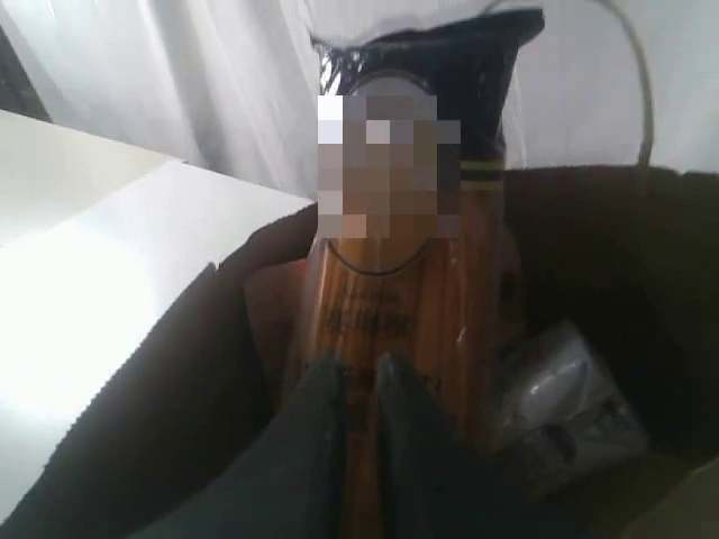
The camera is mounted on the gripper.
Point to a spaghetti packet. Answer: (393, 236)
